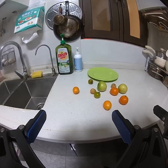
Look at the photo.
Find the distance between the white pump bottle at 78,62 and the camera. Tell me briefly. 22.2 inches from the camera.
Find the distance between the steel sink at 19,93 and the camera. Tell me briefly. 19.0 inches from the camera.
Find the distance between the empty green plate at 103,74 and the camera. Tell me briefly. 22.0 inches from the camera.
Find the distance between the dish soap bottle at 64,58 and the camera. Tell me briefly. 20.0 inches from the camera.
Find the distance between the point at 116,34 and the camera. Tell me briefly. 23.3 inches from the camera.
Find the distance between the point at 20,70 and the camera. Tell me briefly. 24.9 inches from the camera.
